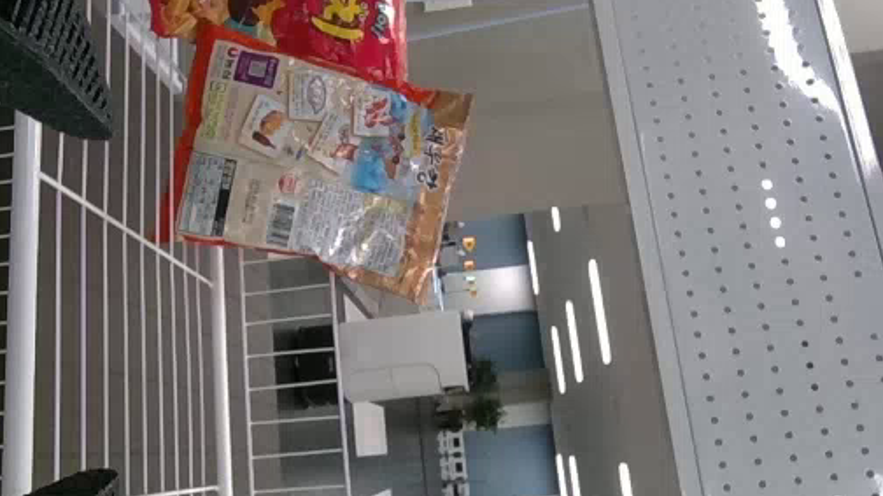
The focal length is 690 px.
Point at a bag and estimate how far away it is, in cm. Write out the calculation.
Pixel: (326, 163)
Endpoints: (184, 132), (447, 195)
Size in pixels = sqrt((447 - 184)**2 + (195 - 132)**2) = 270 px
Real size ~ 20.3 cm
Distance from the camera = focal length * real size / size in pixels = 690 * 20.3 / 270 = 51.9 cm
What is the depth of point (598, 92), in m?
1.622
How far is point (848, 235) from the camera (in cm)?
52.2
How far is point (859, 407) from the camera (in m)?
0.493
